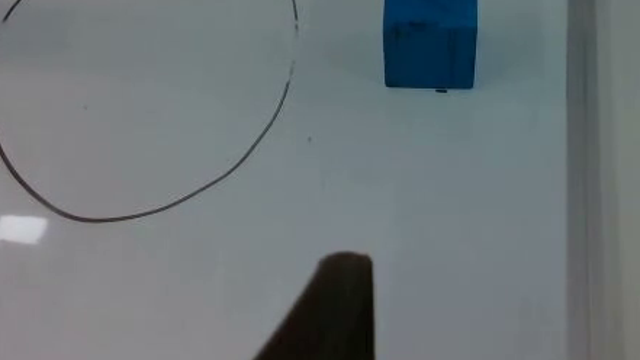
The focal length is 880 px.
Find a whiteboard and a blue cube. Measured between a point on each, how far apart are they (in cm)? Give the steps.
Whiteboard: at (140, 67), depth ≈ 51.2 cm
Blue cube: at (430, 7), depth ≈ 46.0 cm
Difference across the image ≈ 16.9 cm
Depth difference = 51.2 - 46.0 = 5.2 cm
Total distance = √(difference across the image² + depth difference²) = √(16.9² + 5.2²) = 17.7 cm
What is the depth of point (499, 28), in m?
0.523
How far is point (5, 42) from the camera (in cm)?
52.7
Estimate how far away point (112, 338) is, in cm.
40.4
